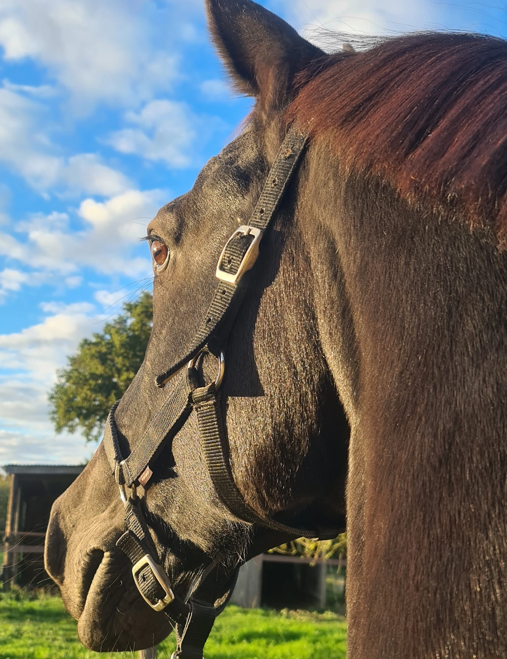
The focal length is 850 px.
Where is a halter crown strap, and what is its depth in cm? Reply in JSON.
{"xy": [243, 250], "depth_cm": 69.4}
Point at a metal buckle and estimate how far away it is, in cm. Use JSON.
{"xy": [246, 257], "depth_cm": 68.8}
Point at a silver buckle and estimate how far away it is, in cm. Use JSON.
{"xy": [159, 579], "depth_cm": 79.1}
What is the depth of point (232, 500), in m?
0.715
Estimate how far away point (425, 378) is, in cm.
57.0
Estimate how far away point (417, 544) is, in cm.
55.5
